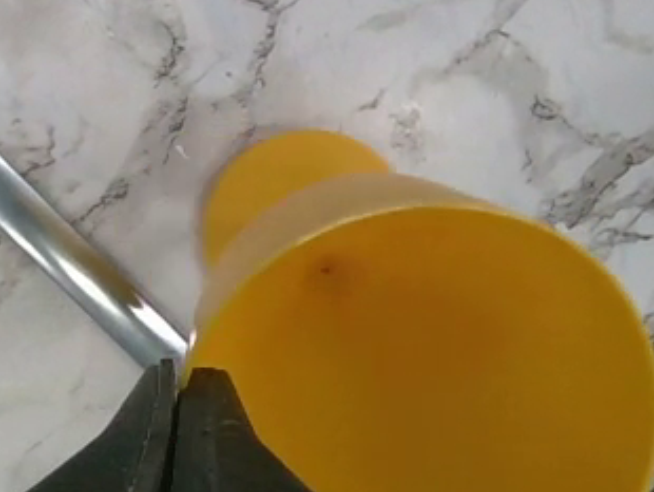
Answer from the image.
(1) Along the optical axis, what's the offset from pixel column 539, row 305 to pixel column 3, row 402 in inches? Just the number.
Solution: 4.5
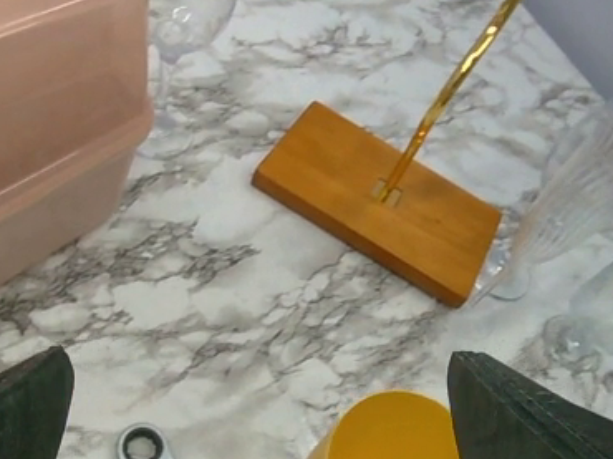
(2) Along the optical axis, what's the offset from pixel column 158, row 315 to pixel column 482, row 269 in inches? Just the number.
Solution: 5.3
